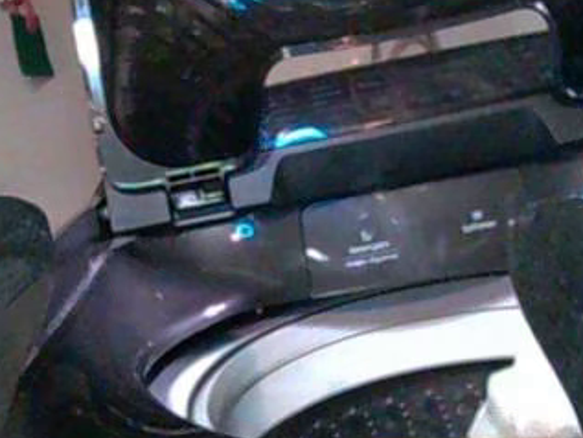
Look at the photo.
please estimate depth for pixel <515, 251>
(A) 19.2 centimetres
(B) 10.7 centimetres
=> (B)
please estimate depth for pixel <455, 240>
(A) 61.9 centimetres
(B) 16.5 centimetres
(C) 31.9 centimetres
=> (A)
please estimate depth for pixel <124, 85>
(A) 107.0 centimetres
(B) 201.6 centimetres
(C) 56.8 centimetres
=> (C)
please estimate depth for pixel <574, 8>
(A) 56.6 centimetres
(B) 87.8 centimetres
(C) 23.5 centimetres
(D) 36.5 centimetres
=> (A)
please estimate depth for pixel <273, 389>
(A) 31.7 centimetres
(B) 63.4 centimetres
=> (B)
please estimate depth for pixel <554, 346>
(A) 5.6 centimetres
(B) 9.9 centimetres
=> (B)
